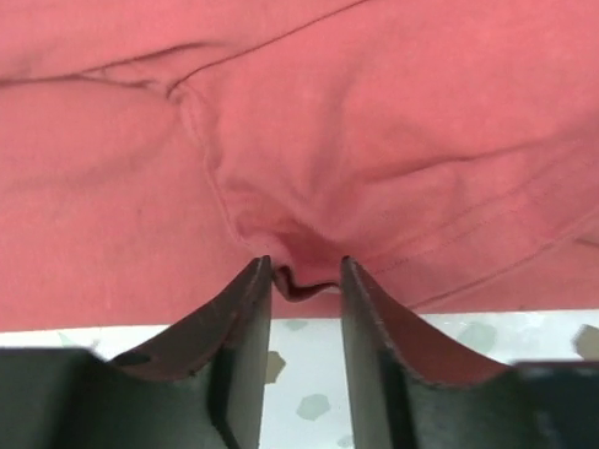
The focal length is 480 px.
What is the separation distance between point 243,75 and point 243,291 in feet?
0.320

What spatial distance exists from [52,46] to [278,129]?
9.6cm

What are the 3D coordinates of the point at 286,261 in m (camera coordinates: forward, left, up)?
(0.174, 0.005, -0.013)

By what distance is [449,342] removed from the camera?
8.4cm

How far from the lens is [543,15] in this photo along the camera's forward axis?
167 millimetres

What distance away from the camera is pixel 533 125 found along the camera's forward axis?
16.6 centimetres

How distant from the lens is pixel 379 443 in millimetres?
70

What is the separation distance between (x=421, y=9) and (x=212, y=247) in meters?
0.120

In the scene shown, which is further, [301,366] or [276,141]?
[301,366]

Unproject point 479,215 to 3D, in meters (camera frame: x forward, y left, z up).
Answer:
(0.169, -0.063, 0.003)

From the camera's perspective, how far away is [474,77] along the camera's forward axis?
6.74 inches

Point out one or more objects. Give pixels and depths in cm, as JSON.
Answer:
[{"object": "hem", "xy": [312, 276], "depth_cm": 17.8}]

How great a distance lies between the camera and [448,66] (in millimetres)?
173

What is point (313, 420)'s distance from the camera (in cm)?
20.2

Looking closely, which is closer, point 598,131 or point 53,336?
point 598,131

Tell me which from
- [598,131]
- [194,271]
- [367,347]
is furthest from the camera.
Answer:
[194,271]

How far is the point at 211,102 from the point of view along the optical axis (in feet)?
0.593
